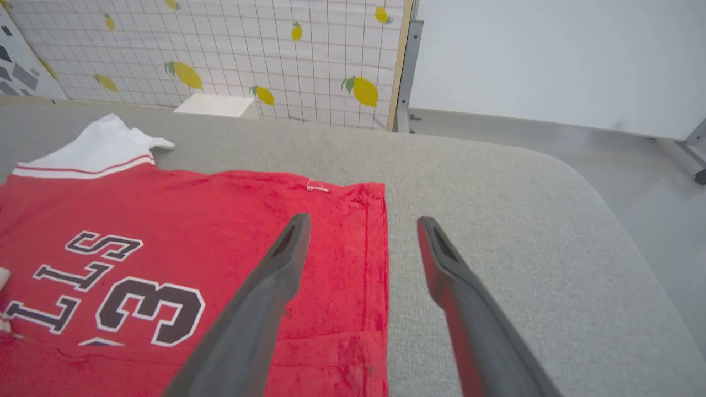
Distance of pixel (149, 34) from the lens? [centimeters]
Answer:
81.0 cm
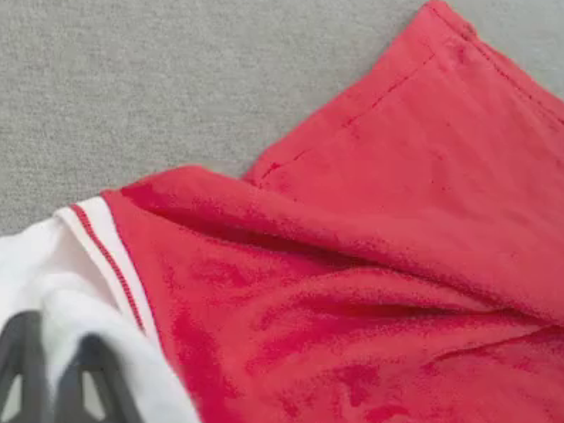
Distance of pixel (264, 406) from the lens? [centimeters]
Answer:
20.2 cm
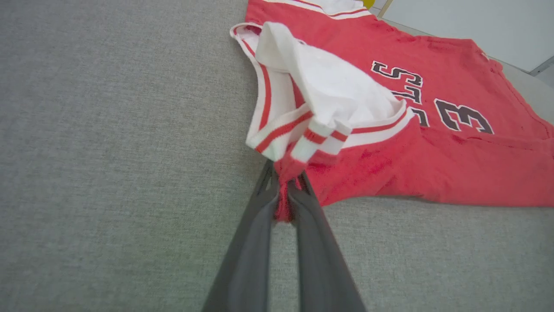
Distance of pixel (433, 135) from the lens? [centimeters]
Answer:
19.7 cm
